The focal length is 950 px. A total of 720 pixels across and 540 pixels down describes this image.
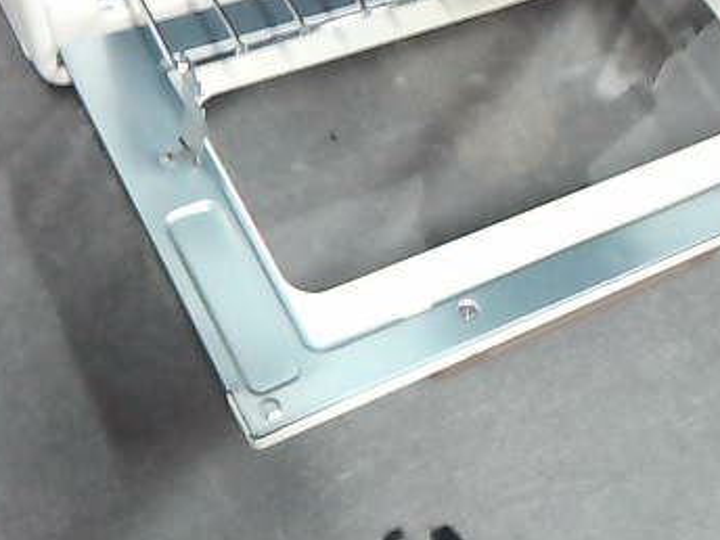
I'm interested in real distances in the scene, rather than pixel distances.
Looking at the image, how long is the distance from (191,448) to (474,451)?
0.324 feet

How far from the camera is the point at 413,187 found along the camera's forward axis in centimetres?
38.6

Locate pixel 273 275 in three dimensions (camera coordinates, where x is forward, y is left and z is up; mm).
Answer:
(311, 28, -2)

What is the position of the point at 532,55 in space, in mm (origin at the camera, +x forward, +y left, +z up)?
(429, -78, 96)

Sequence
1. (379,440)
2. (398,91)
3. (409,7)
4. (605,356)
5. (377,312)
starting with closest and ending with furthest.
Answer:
(377,312) → (379,440) → (605,356) → (409,7) → (398,91)

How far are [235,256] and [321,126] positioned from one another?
4.01 inches

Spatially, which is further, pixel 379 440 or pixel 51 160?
pixel 51 160

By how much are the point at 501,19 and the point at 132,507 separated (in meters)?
0.27

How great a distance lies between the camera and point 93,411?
0.33 meters

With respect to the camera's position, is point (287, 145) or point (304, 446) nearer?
point (304, 446)

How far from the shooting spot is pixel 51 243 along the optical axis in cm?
35.4

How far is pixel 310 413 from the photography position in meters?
0.29

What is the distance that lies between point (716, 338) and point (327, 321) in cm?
16.7

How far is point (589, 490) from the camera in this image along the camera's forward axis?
334mm

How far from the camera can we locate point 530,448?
0.34m

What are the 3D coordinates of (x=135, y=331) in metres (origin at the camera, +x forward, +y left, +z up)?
(0.342, 0.079, -0.022)

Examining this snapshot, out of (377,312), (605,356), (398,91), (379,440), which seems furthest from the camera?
(398,91)

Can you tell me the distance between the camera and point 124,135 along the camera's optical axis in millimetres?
333

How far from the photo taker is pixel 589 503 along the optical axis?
33.2 centimetres

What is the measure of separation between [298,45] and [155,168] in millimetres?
78

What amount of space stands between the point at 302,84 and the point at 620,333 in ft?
0.55

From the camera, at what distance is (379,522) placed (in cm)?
32.0

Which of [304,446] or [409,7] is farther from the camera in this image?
[409,7]
